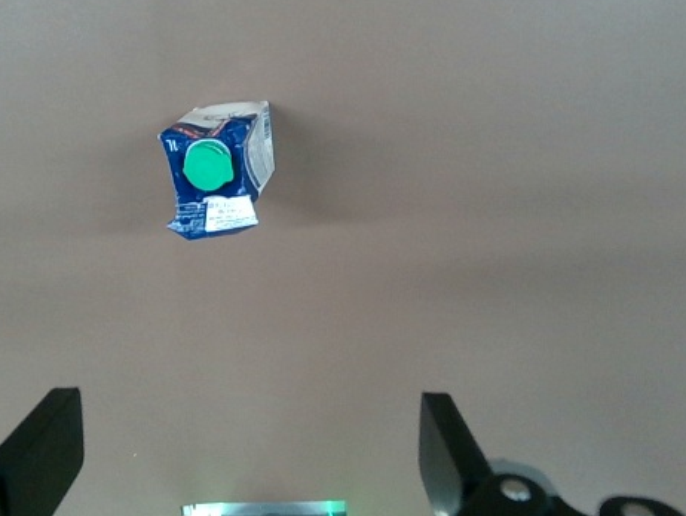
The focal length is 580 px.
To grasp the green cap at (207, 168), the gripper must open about 3.2 centimetres.
